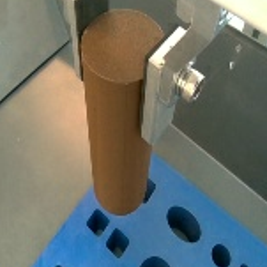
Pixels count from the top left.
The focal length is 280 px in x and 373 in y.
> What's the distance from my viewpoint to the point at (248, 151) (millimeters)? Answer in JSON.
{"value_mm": 406}
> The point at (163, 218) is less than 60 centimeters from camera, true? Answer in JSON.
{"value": true}
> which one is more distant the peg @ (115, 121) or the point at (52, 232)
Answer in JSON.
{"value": "point at (52, 232)"}
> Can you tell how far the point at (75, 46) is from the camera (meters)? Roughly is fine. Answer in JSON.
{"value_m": 0.14}
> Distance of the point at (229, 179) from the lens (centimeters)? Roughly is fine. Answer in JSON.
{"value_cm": 44}
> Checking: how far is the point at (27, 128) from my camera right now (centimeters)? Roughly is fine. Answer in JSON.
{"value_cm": 47}
